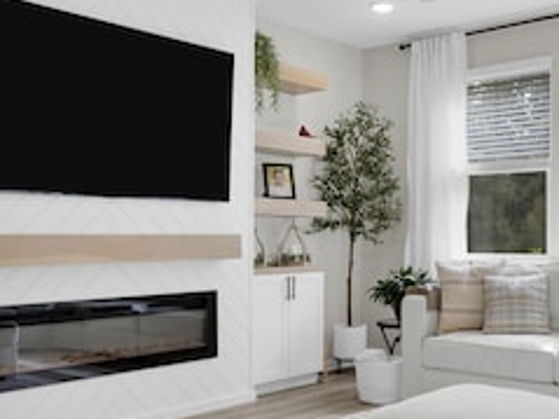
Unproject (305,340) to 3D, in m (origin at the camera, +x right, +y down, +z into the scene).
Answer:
(0.20, 0.95, 5.32)

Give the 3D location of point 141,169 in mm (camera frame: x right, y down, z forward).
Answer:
(-772, -221, 4387)

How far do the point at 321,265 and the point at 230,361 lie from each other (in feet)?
4.68

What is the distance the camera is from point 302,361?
17.3ft

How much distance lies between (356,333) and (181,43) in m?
2.43

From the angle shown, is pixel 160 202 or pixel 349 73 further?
pixel 349 73

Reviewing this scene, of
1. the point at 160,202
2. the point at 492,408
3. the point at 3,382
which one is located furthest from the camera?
the point at 160,202

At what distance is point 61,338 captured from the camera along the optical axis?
4.06 m

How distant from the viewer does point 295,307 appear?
17.3 ft

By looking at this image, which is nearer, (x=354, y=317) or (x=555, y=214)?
(x=555, y=214)

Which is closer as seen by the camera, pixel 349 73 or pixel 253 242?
pixel 253 242

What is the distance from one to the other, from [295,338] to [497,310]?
1.50m

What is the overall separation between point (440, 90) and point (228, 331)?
253 centimetres

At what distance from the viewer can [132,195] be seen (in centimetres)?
434

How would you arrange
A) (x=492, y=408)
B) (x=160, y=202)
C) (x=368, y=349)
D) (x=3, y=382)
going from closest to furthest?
(x=492, y=408) → (x=3, y=382) → (x=160, y=202) → (x=368, y=349)

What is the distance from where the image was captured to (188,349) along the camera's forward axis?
4.65 m

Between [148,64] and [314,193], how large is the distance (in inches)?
74.2

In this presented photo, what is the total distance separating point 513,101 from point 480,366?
7.30 feet

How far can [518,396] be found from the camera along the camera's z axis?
2.60 meters

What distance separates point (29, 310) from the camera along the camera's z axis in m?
3.93

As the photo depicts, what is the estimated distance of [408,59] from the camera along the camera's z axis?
610cm

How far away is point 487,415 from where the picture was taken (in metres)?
2.34

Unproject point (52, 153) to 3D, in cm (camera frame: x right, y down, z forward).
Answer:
(-115, -28, 400)
